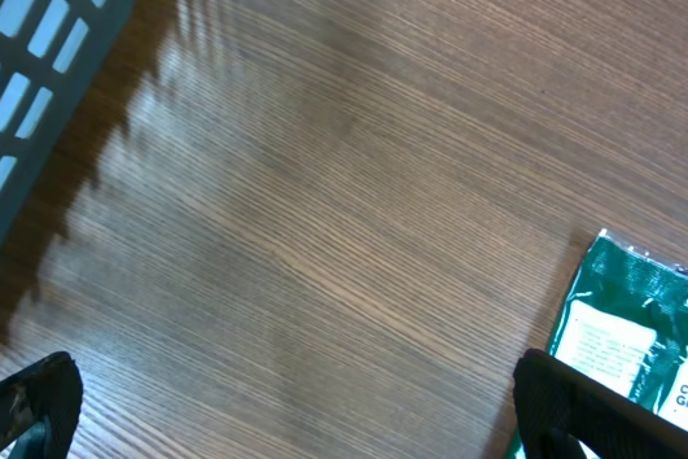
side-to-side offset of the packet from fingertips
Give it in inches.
7.8 inches to the right
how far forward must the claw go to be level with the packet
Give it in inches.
4.9 inches
